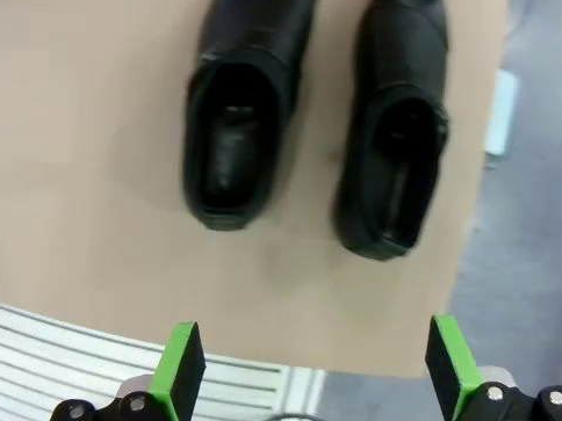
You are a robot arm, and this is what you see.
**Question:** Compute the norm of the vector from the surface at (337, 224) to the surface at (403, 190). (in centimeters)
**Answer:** 6.5 cm

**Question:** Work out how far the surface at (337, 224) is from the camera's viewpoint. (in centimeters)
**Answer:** 33.4 cm

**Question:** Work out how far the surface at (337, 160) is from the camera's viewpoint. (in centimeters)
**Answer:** 37.5 cm

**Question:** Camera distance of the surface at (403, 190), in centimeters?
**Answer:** 34.4 cm

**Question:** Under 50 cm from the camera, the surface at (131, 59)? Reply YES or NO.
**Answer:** YES

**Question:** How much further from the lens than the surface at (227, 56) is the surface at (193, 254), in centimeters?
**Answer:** 11.7 cm

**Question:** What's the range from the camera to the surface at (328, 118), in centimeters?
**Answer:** 37.0 cm

